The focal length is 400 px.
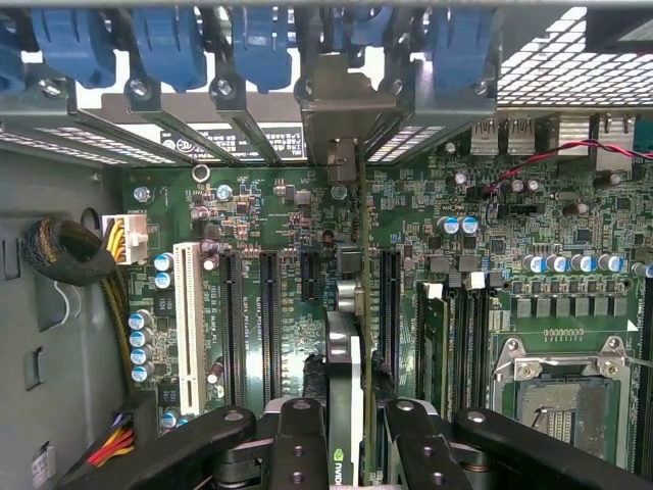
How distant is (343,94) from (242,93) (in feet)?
0.08

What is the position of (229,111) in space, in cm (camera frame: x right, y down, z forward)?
(-2.4, -3.4, 9.9)

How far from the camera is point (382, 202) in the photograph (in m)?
0.21

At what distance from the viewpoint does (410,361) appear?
213 millimetres

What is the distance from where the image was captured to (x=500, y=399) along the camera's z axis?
0.22m

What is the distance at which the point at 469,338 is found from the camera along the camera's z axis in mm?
212

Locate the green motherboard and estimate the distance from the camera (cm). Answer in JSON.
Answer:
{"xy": [287, 204], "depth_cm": 20.6}

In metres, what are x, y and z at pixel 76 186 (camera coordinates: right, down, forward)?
(-0.110, -0.028, 0.175)

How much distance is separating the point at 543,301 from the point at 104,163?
0.747 ft

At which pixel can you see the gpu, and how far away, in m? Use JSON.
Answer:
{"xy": [347, 388], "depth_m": 0.129}

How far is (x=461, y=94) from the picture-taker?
0.10 meters

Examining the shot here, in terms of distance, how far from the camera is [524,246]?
0.21m

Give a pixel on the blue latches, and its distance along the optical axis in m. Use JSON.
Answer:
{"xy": [260, 46], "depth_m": 0.082}

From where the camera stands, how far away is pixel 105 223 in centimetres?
18.1

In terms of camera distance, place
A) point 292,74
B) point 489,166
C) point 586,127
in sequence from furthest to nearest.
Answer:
point 489,166 > point 586,127 > point 292,74

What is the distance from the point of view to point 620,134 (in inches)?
7.00

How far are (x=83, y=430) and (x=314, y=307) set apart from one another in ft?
0.39

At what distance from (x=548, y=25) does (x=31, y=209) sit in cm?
17.6

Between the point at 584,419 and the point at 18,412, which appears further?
the point at 584,419

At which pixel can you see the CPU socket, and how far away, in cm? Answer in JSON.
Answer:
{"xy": [556, 383], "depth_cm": 21.6}

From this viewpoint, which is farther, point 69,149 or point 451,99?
point 69,149
